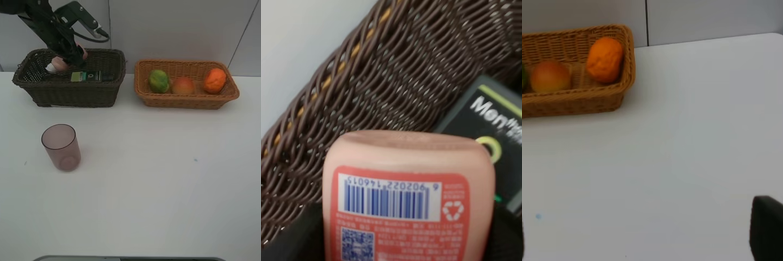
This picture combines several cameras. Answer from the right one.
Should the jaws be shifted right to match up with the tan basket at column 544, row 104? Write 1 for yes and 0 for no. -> 0
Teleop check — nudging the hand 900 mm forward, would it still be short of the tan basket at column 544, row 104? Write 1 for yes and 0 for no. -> 0
